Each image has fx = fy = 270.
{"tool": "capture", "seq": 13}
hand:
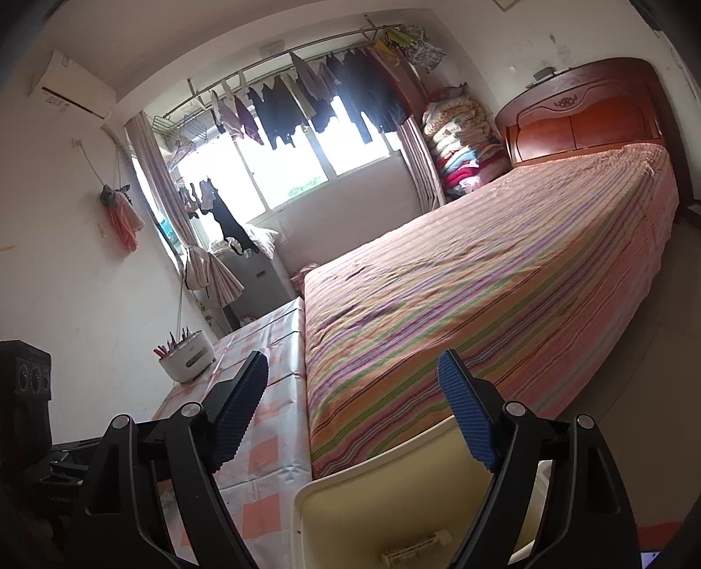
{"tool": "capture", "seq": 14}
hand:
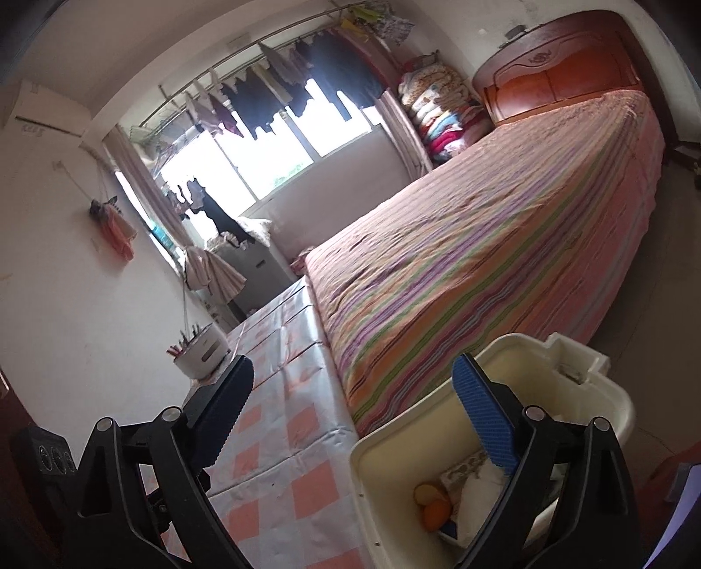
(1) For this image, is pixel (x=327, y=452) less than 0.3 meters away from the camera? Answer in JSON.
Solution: {"answer": true}
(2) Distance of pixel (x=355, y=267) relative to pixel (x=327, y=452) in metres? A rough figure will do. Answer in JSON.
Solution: {"answer_m": 0.5}
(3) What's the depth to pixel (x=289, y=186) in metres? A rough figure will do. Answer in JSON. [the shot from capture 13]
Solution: {"answer_m": 2.7}
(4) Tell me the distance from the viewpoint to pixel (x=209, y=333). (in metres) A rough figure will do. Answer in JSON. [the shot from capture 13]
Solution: {"answer_m": 1.7}
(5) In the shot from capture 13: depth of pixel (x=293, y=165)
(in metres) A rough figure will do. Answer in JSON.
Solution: {"answer_m": 2.7}
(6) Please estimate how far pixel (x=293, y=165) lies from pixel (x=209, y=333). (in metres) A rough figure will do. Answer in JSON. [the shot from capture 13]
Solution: {"answer_m": 1.9}
